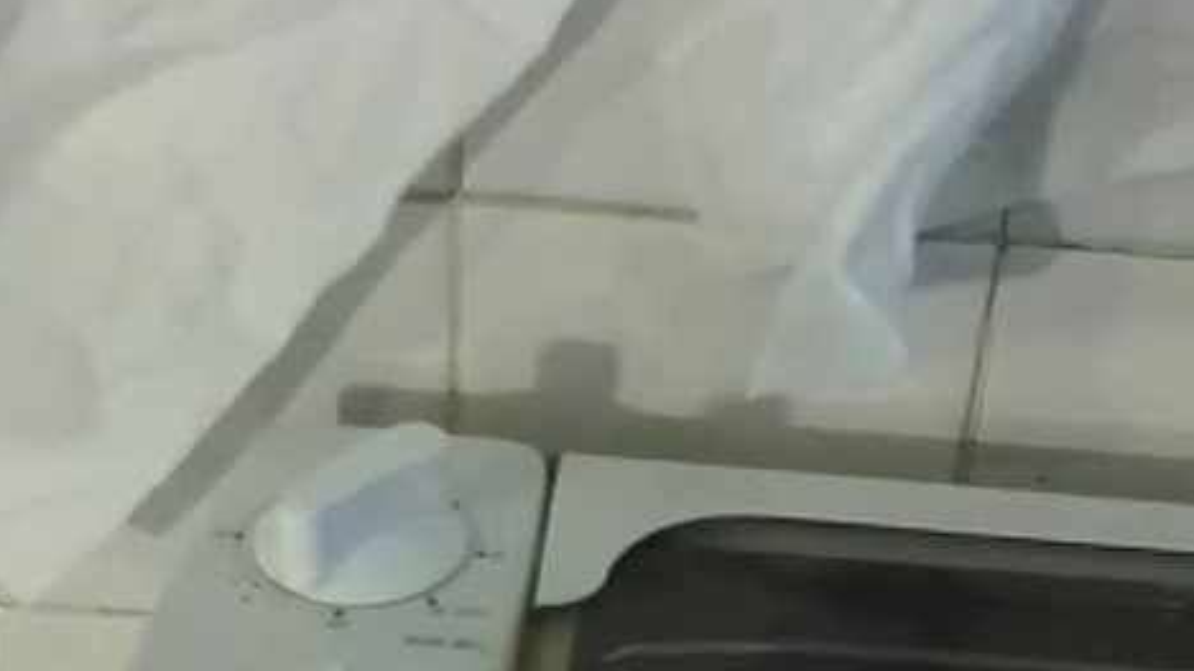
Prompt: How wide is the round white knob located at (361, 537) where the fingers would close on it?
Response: ~4.0 centimeters.

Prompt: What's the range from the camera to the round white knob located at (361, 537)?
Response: ~36.7 centimeters.

